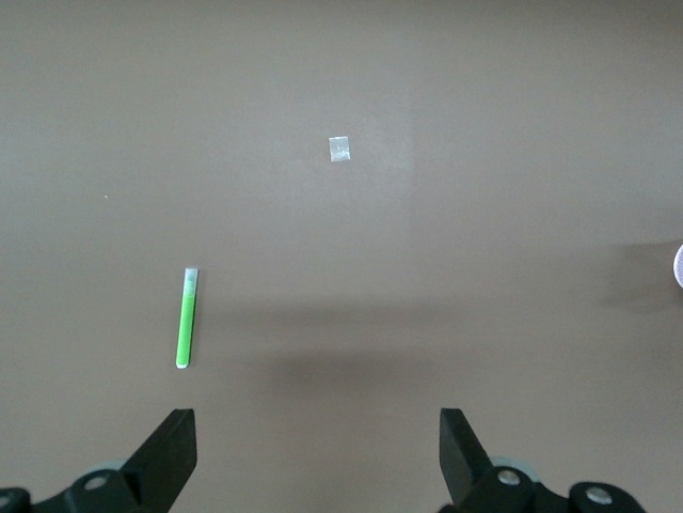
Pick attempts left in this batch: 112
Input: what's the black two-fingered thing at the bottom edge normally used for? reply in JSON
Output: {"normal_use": "gripping and picking up objects"}
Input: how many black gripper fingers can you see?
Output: There are two black gripper fingers in view.
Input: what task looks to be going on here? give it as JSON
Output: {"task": "unclear, possibly picking up the green stick-like object", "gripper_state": "open, holding nothing visible"}
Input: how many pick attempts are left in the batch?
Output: There are 112 pick attempts left in the batch.
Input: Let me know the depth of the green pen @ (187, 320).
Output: The camera's distance to the green pen @ (187, 320) comes out to 53.4 cm.
